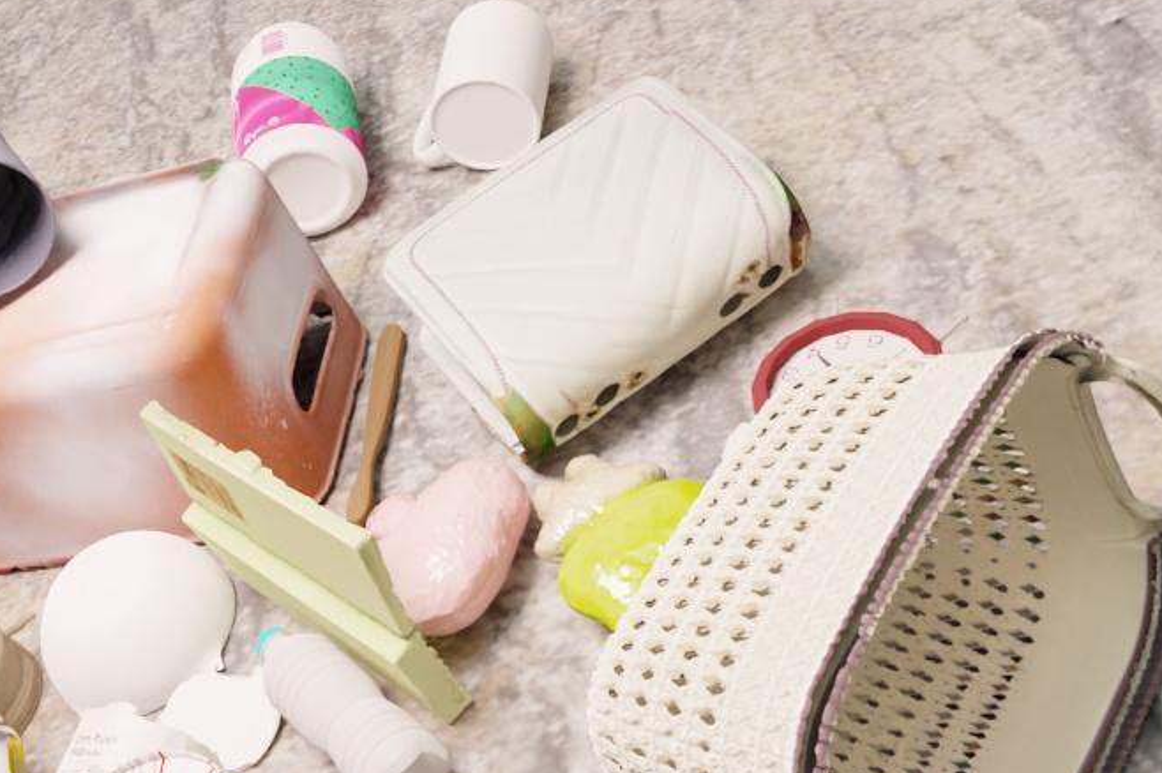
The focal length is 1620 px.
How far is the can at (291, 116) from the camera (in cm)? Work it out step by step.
Edges: (273, 24), (319, 237)
Real size across the view ≈ 15.3 cm
Size in the image = √((319 − 273)² + (237 − 24)²) = 218 px
Distance from the camera = focal length × real size / size in the image = 1620 × 15.3 / 218 = 113.7 cm
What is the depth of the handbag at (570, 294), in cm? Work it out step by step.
Edges: (443, 373), (752, 151)
Real size across the view ≈ 21.0 cm
Size in the image = √((752 − 443)² + (373 − 151)²) = 380 px
Distance from the camera = focal length × real size / size in the image = 1620 × 21.0 / 380 = 89.5 cm
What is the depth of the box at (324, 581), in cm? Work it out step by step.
Edges: (142, 411), (461, 714)
Real size across the view ≈ 21.9 cm
Size in the image = √((461 − 142)² + (714 − 411)²) = 440 px
Distance from the camera = focal length × real size / size in the image = 1620 × 21.9 / 440 = 80.6 cm
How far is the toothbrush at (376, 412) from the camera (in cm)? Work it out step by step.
Edges: (394, 324), (360, 524)
Real size across the view ≈ 11.9 cm
Size in the image = √((394 − 360)² + (524 − 324)²) = 203 px
Distance from the camera = focal length × real size / size in the image = 1620 × 11.9 / 203 = 95.0 cm
